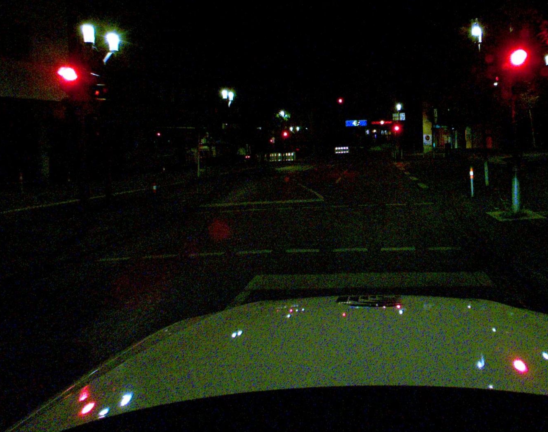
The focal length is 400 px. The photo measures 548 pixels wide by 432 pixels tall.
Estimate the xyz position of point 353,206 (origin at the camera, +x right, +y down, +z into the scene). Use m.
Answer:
(1.95, -0.18, 9.69)

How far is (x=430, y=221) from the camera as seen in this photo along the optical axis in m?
7.36

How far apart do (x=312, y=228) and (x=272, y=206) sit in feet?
10.8

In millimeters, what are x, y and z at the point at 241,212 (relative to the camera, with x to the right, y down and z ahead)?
(-723, -94, 10157)

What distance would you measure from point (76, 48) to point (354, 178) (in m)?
12.3

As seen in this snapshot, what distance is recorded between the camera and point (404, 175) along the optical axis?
17881mm

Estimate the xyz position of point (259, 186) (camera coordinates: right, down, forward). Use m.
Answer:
(-0.52, -1.20, 16.99)

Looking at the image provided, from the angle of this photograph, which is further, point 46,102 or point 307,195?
point 46,102

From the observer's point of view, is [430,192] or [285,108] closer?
[430,192]

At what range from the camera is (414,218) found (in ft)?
25.4

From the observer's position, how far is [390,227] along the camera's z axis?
7.19m

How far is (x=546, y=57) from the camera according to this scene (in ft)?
18.5

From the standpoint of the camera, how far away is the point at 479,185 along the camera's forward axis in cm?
1173

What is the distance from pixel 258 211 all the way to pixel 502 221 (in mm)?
5694

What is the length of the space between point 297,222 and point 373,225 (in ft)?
5.25

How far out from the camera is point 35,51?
59.4ft

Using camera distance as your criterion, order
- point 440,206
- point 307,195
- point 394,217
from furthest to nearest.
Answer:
point 307,195, point 440,206, point 394,217

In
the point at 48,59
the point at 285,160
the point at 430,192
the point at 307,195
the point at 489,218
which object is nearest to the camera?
the point at 489,218

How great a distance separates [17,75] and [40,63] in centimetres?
116

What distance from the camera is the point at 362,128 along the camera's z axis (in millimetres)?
60601

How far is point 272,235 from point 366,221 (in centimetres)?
197

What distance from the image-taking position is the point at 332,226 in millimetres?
7606
